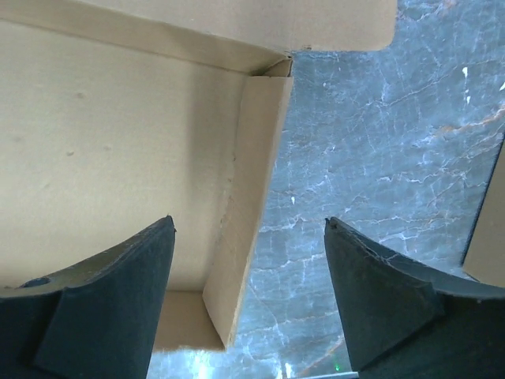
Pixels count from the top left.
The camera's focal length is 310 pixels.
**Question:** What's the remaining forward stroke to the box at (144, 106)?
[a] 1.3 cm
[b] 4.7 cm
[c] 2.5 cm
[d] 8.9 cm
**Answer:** [d] 8.9 cm

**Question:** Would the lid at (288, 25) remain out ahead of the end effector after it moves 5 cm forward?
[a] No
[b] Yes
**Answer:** [b] Yes

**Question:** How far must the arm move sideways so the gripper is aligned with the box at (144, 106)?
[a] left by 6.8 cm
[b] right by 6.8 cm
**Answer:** [a] left by 6.8 cm

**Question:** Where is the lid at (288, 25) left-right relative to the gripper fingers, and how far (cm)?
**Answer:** Right by 2.0 cm.

